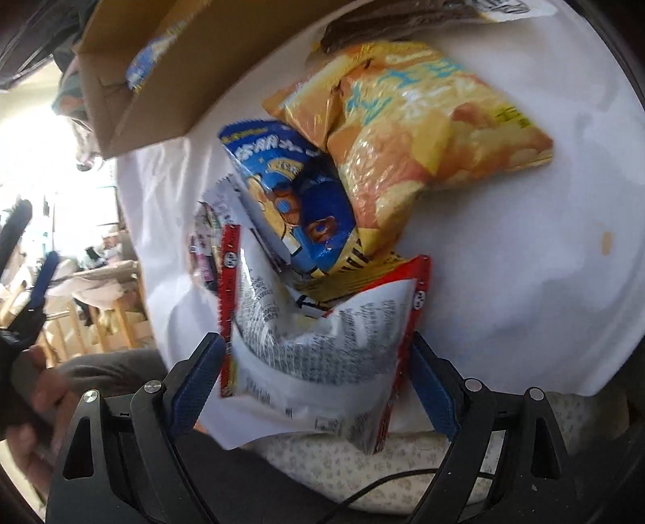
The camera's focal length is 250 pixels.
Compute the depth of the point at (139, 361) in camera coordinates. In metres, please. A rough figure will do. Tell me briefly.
The point at (139, 361) lies at roughly 0.26 metres from the camera.
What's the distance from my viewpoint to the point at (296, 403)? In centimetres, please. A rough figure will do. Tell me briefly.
Relative to the camera, the point at (296, 403) sits at a depth of 9 centimetres.
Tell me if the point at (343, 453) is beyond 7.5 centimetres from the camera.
Yep
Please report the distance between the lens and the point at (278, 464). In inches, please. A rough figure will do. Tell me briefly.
The camera sees the point at (278, 464) at a depth of 9 inches.
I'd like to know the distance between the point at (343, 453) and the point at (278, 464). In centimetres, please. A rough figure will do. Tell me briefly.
As the crow flies, the point at (343, 453) to the point at (278, 464) is 10 centimetres.
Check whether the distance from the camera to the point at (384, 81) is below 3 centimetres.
Nope
